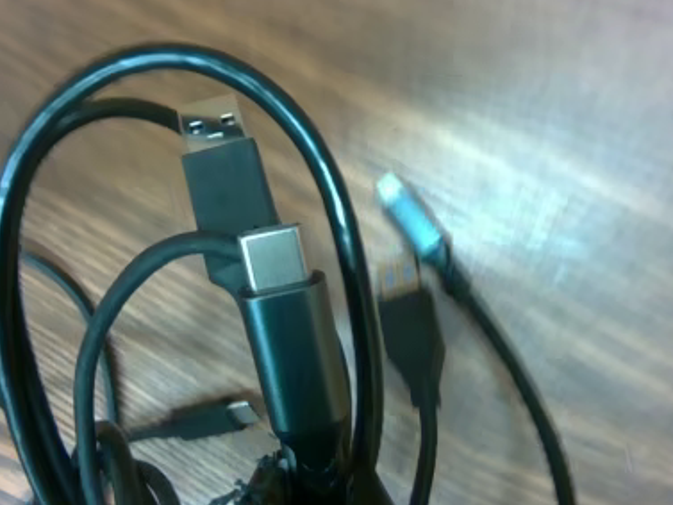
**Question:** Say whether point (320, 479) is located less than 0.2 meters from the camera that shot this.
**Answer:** Yes.

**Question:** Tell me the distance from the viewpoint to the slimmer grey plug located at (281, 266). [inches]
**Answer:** 3.2

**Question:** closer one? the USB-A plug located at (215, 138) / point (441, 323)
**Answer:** USB-A plug located at (215, 138)

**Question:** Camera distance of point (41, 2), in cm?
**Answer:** 21.5

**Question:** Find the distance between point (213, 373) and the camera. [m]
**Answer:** 0.193

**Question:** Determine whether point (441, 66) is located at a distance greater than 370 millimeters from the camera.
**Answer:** No.

